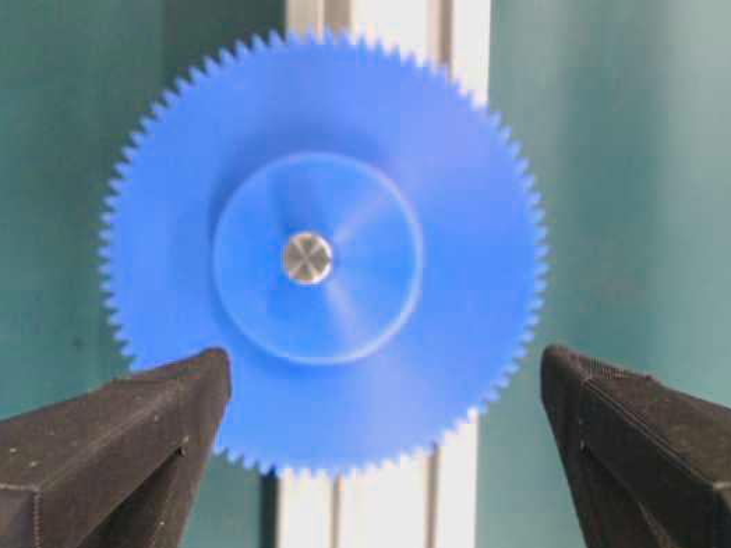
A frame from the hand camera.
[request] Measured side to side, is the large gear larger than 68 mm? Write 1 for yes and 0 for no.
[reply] 1
